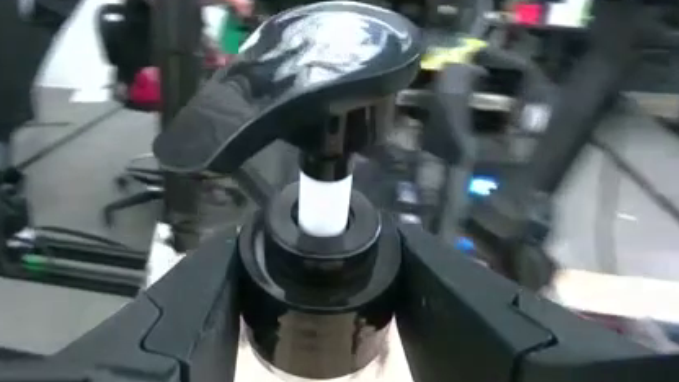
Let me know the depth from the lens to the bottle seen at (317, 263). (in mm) 90 mm.
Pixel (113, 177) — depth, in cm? It's roughly 265 cm from the lens.
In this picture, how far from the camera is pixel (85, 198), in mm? Approximately 2426 mm.
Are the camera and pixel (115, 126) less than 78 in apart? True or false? False.
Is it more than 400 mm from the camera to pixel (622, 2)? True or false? True.
